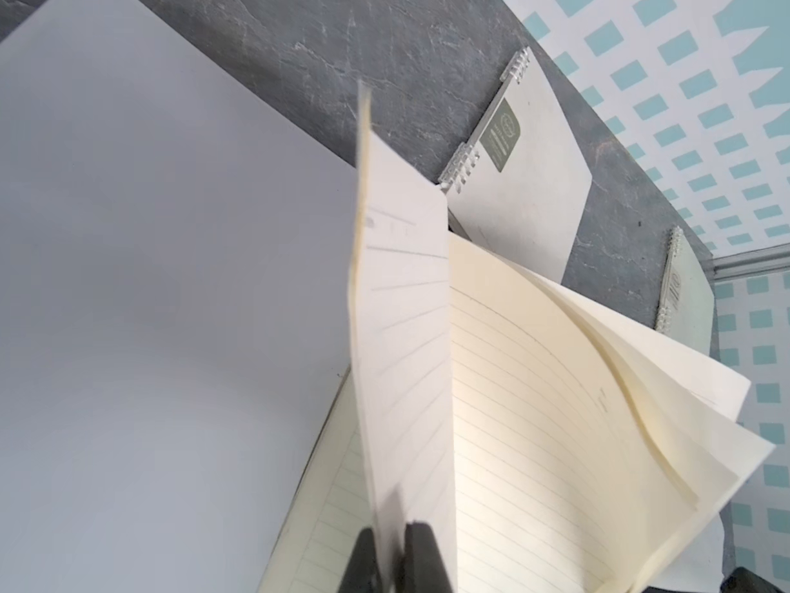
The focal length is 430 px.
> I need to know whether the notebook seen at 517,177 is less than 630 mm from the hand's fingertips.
yes
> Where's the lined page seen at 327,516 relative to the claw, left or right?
left
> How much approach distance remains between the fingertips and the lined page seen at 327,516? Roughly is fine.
9 cm
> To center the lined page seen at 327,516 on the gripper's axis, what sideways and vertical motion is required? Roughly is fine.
left by 3 cm and down by 10 cm
